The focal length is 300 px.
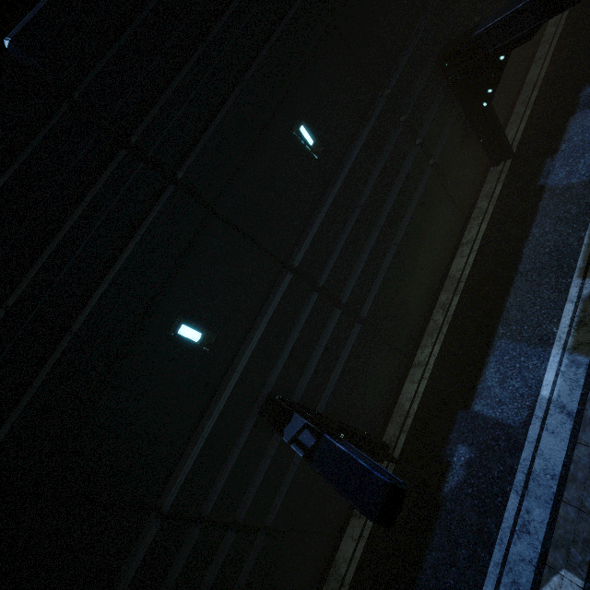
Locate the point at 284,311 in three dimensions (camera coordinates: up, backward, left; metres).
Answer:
(-0.39, -7.20, 0.26)

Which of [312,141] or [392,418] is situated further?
[392,418]

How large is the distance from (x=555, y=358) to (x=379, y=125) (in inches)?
305

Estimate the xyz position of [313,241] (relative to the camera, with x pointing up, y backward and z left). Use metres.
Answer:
(1.38, -7.52, -0.48)

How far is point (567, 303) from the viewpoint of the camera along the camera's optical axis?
25.8ft

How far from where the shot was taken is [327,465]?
16.1ft

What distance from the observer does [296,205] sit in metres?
7.41

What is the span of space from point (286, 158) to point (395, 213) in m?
3.95

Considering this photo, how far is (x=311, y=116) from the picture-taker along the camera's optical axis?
7457mm

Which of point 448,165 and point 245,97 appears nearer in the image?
point 245,97

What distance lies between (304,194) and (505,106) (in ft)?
38.2

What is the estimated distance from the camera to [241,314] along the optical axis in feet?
22.4

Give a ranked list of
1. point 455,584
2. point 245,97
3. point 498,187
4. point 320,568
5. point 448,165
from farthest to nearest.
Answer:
point 498,187, point 448,165, point 320,568, point 455,584, point 245,97

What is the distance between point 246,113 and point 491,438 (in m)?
9.79

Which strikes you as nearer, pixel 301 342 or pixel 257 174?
pixel 257 174

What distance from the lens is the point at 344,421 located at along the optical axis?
8875 millimetres

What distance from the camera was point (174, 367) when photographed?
6117 mm

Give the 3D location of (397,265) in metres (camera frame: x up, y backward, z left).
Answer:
(0.92, -9.34, -3.26)

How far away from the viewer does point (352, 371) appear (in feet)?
28.2

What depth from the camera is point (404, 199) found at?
928 cm

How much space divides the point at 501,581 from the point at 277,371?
6.41m

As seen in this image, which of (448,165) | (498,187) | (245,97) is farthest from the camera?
(498,187)

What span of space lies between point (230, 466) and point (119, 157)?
22.1 ft
